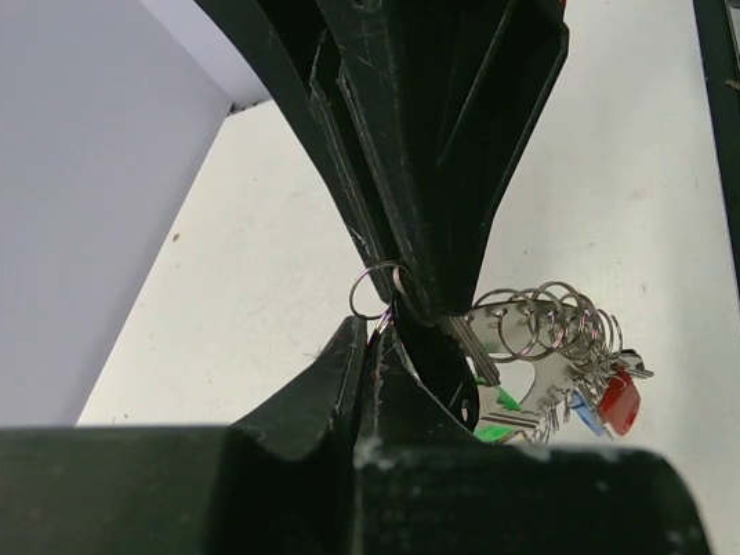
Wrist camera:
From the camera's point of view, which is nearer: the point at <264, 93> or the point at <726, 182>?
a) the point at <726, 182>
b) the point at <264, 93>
a

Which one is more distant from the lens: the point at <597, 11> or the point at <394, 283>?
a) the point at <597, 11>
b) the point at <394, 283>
a

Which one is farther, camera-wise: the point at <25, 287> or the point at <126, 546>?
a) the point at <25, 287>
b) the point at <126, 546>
a

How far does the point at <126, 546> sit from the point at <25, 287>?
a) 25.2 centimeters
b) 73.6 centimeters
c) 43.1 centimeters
b

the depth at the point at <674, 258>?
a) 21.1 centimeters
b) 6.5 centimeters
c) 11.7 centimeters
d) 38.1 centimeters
d

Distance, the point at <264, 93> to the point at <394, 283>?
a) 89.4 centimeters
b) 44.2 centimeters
a

